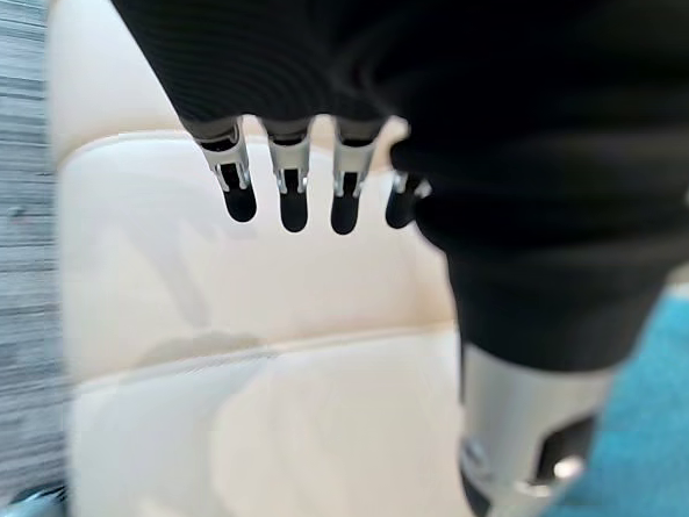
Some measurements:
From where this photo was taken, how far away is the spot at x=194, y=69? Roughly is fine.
About 74 millimetres
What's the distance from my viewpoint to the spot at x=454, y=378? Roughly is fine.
About 272 millimetres
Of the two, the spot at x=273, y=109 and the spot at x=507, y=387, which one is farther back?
The spot at x=273, y=109
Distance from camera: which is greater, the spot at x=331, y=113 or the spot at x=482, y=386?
The spot at x=331, y=113
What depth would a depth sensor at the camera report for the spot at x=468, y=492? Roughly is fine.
About 80 millimetres
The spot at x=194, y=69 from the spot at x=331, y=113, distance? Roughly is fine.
About 31 millimetres
